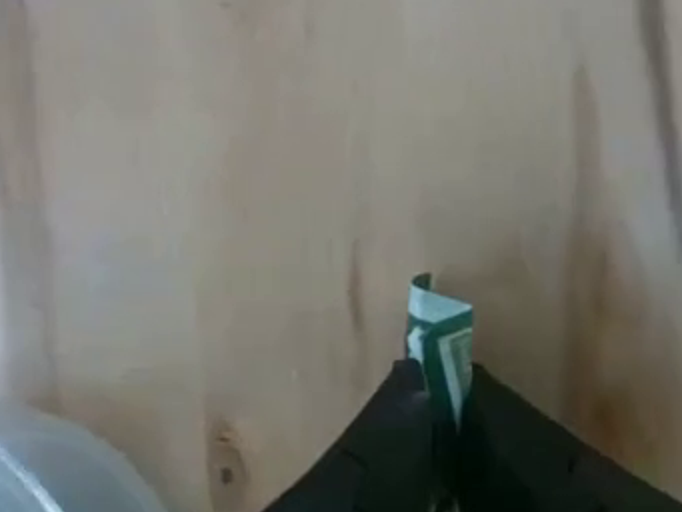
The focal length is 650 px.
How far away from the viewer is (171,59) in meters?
0.144

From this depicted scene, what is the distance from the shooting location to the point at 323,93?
0.438 feet

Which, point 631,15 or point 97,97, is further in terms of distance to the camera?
point 97,97

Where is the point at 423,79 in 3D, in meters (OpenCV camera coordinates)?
(0.016, -0.035, 0.128)

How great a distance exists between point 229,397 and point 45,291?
0.051m

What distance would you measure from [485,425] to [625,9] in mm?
84

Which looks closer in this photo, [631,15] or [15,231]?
[631,15]

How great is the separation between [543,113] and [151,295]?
89 millimetres

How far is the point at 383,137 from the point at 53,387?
9.1cm

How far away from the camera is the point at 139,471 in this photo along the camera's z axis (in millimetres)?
136

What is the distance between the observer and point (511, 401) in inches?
3.41

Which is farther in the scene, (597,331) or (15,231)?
(15,231)

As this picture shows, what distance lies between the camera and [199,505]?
0.131 metres

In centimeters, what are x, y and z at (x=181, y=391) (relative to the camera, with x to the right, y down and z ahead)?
(-3.3, 2.8, 13.7)

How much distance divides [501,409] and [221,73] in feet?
0.308

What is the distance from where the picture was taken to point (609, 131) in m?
0.117

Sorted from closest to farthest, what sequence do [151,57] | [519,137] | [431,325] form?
1. [431,325]
2. [519,137]
3. [151,57]

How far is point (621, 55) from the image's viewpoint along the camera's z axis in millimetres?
117

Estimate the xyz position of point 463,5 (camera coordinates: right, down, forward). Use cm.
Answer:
(2.4, -4.9, 12.6)

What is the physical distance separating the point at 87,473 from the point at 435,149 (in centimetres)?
9.7

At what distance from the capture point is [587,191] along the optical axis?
4.61 inches

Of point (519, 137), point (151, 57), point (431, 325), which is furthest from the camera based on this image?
point (151, 57)

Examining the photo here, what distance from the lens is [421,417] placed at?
82 millimetres
